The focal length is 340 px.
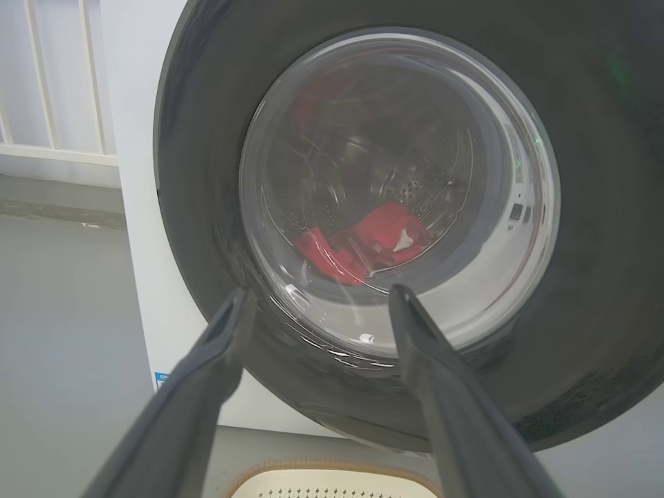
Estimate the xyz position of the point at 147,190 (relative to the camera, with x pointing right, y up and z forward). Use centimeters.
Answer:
(-21.6, 6.8, 38.7)

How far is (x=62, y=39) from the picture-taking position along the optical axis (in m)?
0.920

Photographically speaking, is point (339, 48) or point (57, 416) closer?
point (339, 48)

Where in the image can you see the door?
(639,208)

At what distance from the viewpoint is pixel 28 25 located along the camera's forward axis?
34.92 inches

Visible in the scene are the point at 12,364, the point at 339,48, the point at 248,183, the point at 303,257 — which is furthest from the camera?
the point at 12,364

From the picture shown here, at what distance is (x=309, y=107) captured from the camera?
1.283 ft

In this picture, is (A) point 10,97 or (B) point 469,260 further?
(A) point 10,97

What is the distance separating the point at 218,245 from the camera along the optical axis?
40.4 centimetres

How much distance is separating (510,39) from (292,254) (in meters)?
0.335

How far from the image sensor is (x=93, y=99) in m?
0.990

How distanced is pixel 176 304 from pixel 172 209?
15.5 cm

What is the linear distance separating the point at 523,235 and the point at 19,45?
4.616 ft

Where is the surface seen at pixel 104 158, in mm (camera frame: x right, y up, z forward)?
(-762, 305, 1094)

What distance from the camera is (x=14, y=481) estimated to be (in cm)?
45.6

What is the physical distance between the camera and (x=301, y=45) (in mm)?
328

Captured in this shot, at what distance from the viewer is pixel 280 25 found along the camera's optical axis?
0.306 metres

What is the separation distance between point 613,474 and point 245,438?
0.648 m
